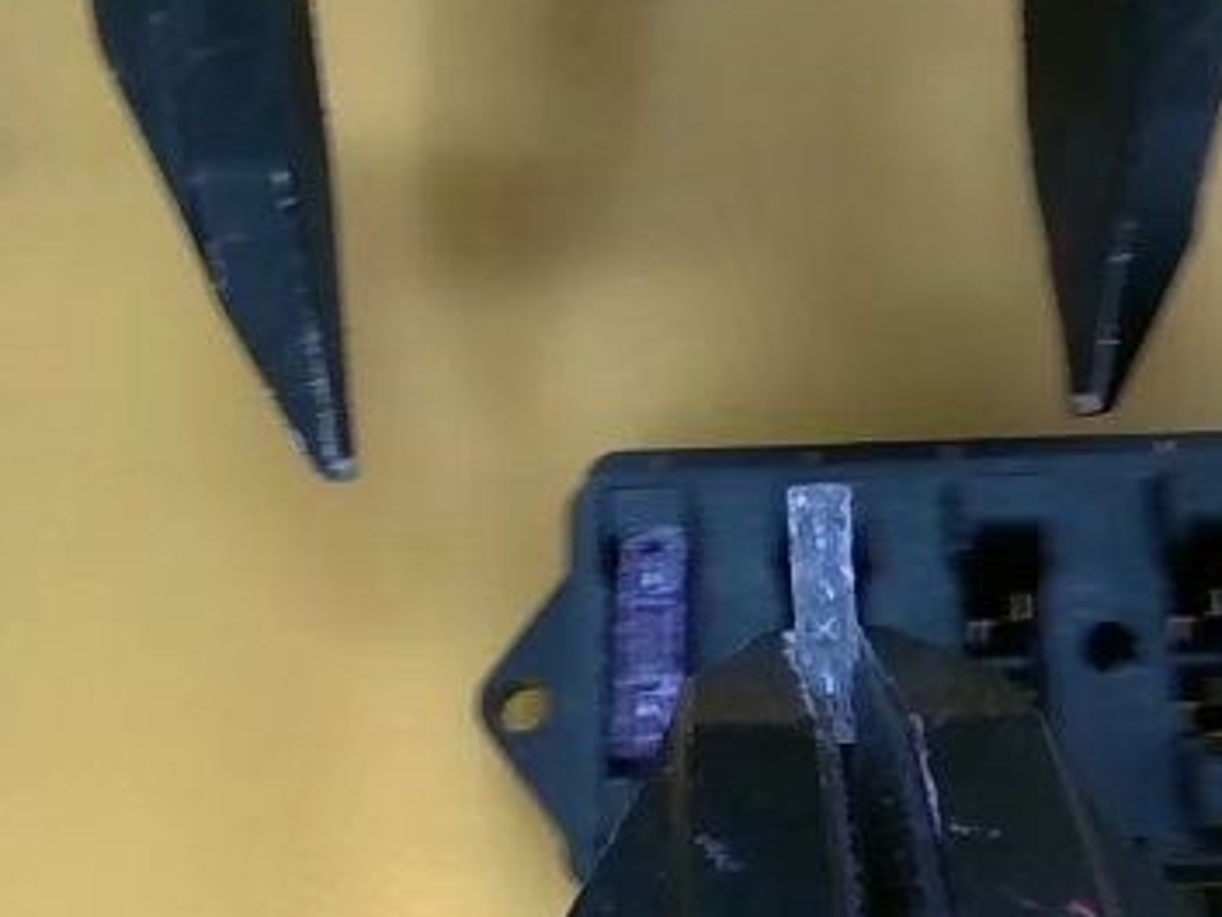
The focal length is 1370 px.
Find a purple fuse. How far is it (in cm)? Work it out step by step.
Position in the image: (654, 557)
Edges: (645, 763), (652, 530)
Size in pixels = √((652 − 645)² + (763 − 530)²) = 233 px
Real size ≈ 1.9 cm
Depth = focal length × real size / size in pixels = 1370 × 1.9 / 233 = 11.2 cm
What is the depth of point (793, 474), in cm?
11.7
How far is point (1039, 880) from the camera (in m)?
0.07
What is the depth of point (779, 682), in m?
0.09
